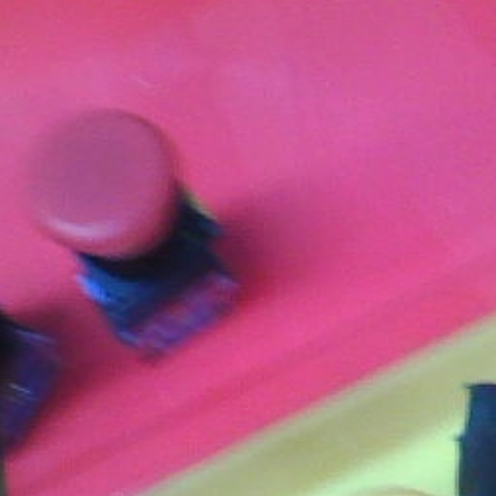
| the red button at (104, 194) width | 3.6 cm. |
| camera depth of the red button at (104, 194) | 22.9 cm. |
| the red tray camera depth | 33.9 cm. |
